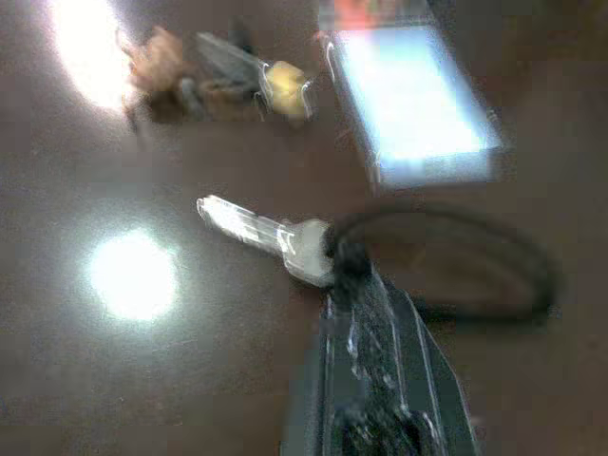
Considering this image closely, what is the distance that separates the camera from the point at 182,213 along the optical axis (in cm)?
12.8

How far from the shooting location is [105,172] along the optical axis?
0.444 ft

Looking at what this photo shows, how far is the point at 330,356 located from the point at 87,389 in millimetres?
74

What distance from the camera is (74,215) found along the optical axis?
0.415ft

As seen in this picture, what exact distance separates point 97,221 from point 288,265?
67 mm

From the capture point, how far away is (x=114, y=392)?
0.10 m

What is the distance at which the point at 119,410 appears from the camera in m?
0.10

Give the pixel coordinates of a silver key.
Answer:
(270, 237)

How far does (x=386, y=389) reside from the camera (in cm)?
6.1

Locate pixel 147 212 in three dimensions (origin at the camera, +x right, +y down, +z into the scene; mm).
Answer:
(-53, -5, 128)

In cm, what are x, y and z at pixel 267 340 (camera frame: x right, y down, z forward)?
(-1.2, 3.2, 10.9)

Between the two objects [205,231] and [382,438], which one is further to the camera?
[205,231]

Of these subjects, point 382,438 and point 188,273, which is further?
point 188,273

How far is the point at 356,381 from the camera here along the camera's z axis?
0.205ft

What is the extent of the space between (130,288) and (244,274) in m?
0.03

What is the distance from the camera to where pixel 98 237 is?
0.401 feet

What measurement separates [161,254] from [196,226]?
0.01 metres

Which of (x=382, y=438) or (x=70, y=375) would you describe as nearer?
(x=382, y=438)
